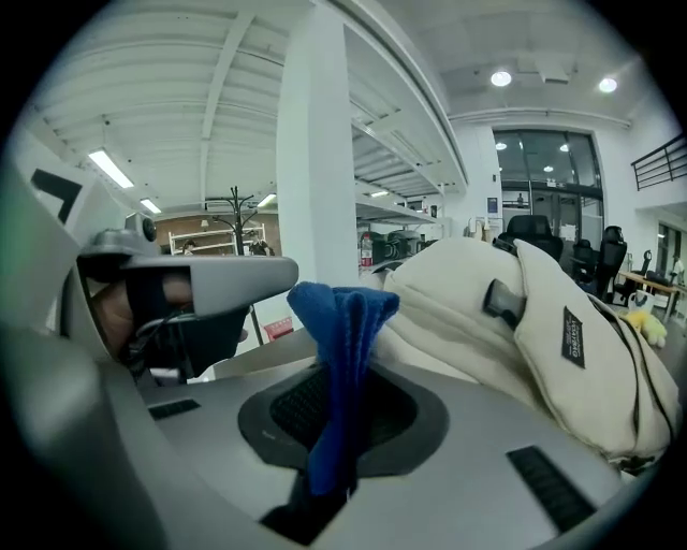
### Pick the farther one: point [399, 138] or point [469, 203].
That would be point [469, 203].

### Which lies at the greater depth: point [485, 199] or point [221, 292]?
It's point [485, 199].

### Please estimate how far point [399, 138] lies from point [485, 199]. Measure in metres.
Somewhere around 3.45 metres.

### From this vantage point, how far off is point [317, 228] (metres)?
Approximately 0.49 metres.

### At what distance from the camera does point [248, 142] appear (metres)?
It's roughly 1.77 metres from the lens.

